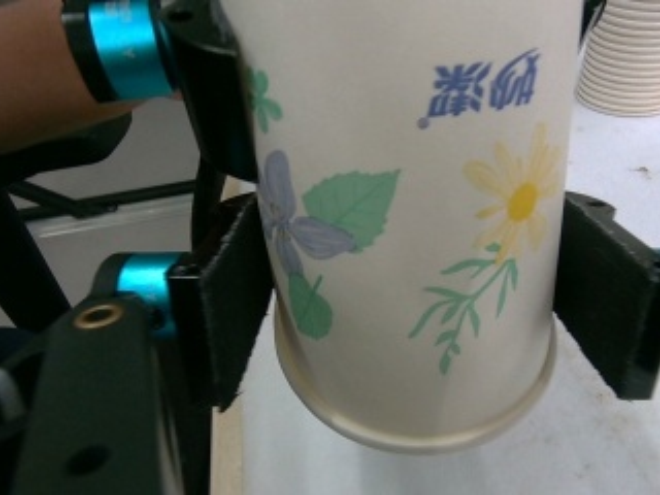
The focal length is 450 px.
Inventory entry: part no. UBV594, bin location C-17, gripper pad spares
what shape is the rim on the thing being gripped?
round
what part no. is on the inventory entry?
The part number is UBV594.
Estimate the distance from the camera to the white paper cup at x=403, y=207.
The white paper cup at x=403, y=207 sits about 6.8 cm away.
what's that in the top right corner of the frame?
a stack of paper cups
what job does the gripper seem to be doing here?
handling a paper cup, maybe stacking
